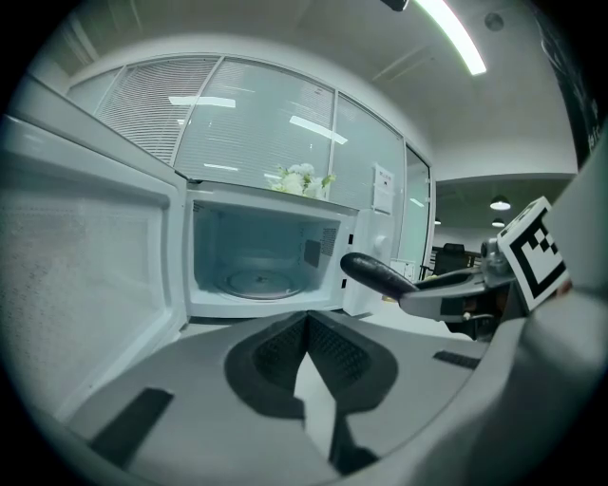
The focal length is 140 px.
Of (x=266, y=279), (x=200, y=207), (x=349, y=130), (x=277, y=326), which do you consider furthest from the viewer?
(x=349, y=130)

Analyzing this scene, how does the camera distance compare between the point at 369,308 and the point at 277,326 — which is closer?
the point at 277,326

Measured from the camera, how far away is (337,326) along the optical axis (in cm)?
8.2

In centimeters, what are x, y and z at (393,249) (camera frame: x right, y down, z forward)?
(101.3, 7.7, 148.1)

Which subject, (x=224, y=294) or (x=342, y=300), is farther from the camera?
(x=342, y=300)

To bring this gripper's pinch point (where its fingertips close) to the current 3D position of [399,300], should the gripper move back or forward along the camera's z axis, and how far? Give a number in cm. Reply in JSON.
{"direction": "forward", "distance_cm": 4.2}

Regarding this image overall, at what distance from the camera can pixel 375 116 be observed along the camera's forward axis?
1193mm

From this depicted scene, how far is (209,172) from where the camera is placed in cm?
72.8

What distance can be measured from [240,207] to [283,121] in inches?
40.54

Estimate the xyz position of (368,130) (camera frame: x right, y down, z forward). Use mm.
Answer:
(645, -1144, 1172)

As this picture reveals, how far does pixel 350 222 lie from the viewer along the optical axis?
0.988 feet

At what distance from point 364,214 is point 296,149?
897 millimetres

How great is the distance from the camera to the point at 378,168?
126.2 cm

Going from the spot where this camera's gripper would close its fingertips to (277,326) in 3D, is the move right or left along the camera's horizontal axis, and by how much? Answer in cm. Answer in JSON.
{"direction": "left", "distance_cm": 2.4}

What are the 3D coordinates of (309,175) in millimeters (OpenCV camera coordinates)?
(11, -172, 346)

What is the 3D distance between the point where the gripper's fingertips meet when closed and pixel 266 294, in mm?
203

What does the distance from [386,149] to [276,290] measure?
1784 mm

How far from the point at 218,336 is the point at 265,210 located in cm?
21.8

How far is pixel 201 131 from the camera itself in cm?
66.1

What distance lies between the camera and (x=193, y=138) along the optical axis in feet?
2.125

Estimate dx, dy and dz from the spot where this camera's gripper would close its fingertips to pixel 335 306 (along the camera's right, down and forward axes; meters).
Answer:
(0.064, 0.095, 0.203)

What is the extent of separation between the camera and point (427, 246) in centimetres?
191.9

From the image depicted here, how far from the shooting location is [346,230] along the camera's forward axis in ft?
0.986

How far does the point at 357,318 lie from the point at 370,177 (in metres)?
1.324

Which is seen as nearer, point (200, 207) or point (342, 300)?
point (200, 207)

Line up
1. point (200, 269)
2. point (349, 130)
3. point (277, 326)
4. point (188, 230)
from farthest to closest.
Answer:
point (349, 130)
point (200, 269)
point (188, 230)
point (277, 326)

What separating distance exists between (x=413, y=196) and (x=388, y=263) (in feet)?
6.993
